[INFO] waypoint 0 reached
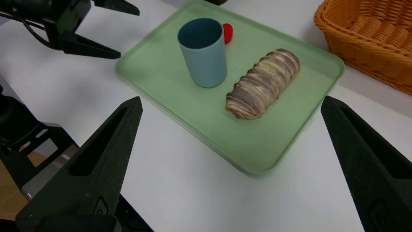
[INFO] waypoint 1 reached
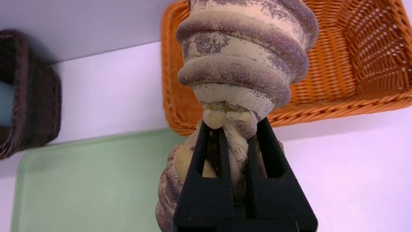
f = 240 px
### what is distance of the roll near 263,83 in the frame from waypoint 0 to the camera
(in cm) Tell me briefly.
36.8 cm, roughly.

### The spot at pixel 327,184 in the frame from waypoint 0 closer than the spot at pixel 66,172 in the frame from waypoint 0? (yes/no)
No.

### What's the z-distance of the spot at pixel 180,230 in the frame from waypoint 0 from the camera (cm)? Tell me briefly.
I'd estimate 32.4 cm.

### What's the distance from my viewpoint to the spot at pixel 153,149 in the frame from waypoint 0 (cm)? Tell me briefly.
Estimated at 39.2 cm.

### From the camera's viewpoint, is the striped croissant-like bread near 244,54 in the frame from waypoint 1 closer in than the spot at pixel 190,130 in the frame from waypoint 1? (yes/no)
Yes.

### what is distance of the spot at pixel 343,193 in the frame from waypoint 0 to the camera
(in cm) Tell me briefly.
It's about 31.3 cm away.

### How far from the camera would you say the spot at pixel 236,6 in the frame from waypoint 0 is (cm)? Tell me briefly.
About 54.1 cm.

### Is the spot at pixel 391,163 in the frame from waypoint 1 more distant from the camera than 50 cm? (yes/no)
No.

